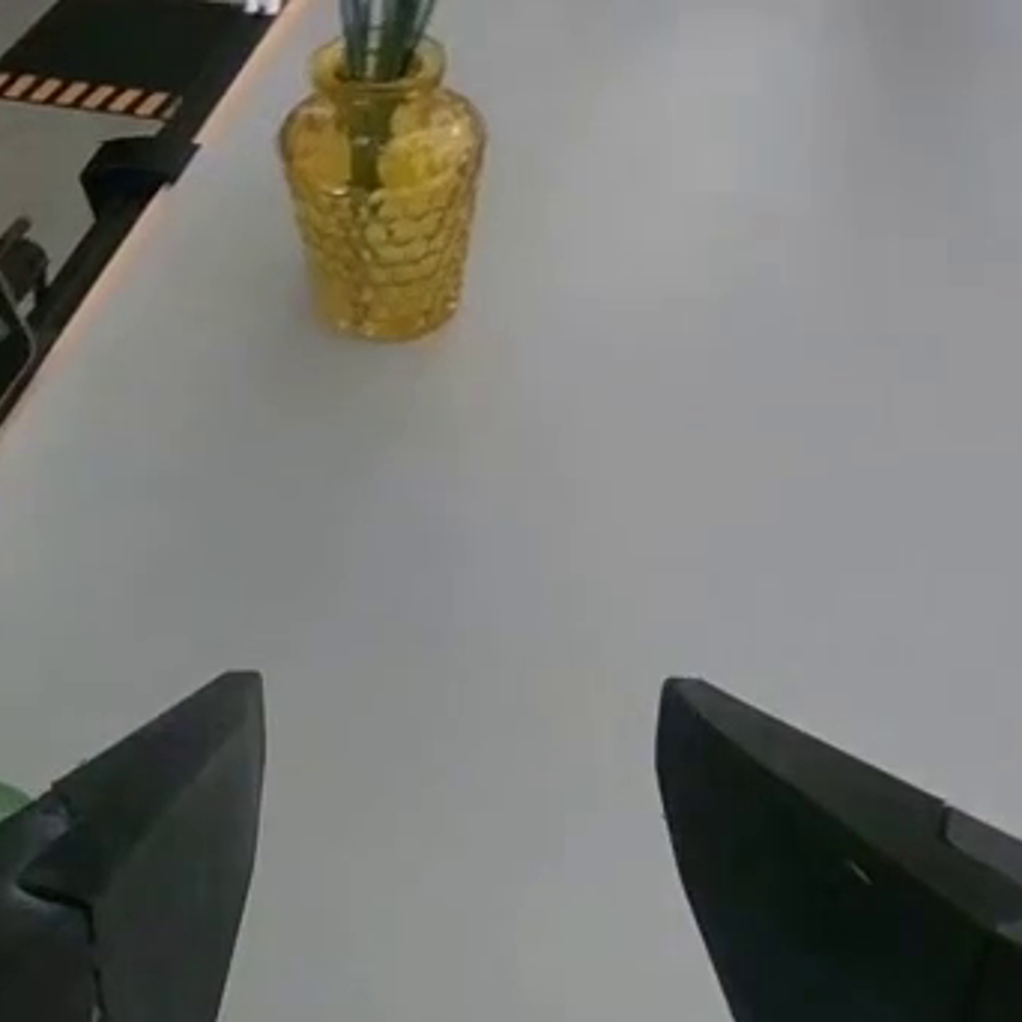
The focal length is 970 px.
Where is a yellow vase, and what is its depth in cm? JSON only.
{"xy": [381, 180], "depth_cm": 33.4}
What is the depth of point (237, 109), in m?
0.488
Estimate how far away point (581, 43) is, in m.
0.508
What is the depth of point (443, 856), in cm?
26.6
